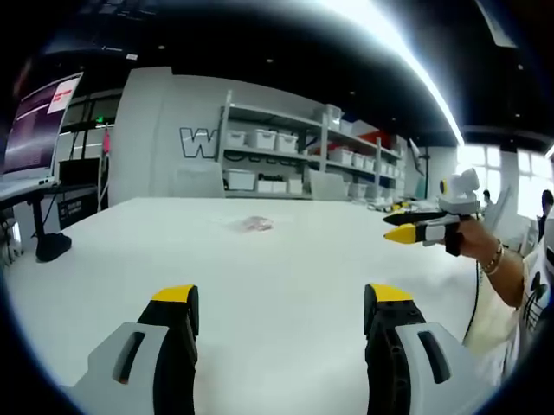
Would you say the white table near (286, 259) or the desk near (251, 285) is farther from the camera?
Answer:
white table
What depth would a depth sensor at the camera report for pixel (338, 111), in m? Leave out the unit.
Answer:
3.05
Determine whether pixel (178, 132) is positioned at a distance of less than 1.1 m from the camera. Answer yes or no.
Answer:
no
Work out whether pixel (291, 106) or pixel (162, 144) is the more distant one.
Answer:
pixel (291, 106)
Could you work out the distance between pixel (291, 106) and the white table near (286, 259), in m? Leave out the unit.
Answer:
4.00
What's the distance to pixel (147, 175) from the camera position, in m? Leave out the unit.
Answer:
2.60
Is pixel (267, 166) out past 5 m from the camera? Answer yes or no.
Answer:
no
